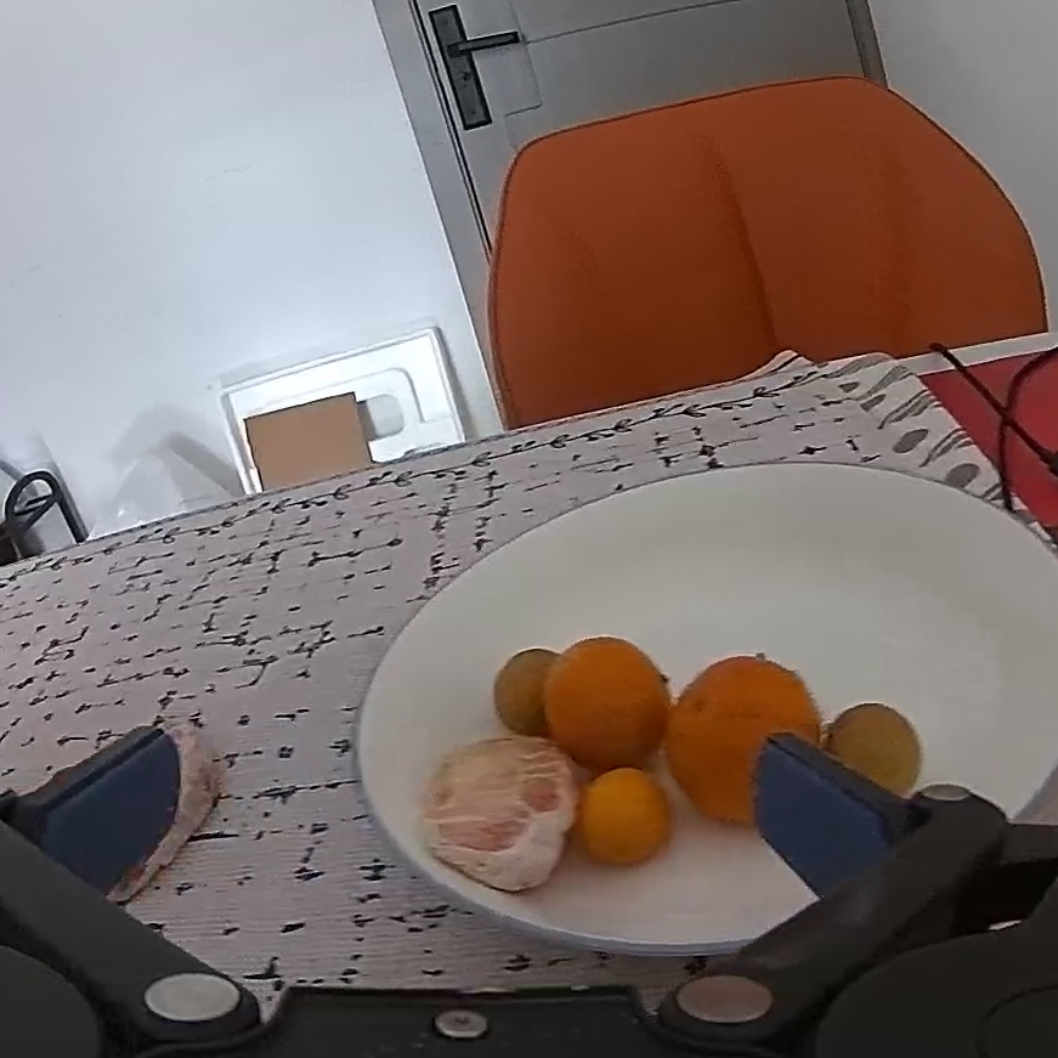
Q: Seen from the wrist camera, is moving the small orange fruit at 606,702 toward the white plate at 890,587 a move to the right or to the left?
A: right
Q: Given that the kiwi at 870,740 won't move, must the small orange fruit at 606,702 go left or right to reach it?
A: right
Q: Robot gripper fingers open to 66 mm: is the small orange fruit at 606,702 too wide to fit between them?
A: no
